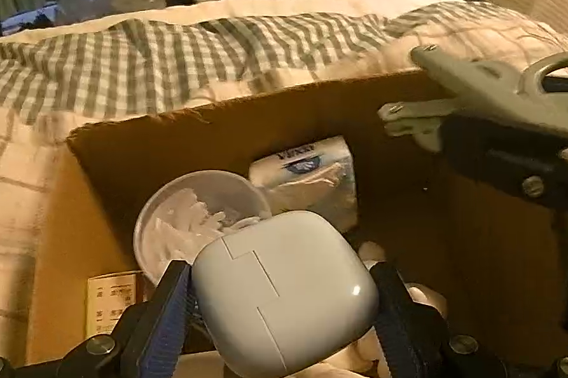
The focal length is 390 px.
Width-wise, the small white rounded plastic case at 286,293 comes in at 4.5 centimetres.
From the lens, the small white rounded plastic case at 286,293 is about 9.8 centimetres away.
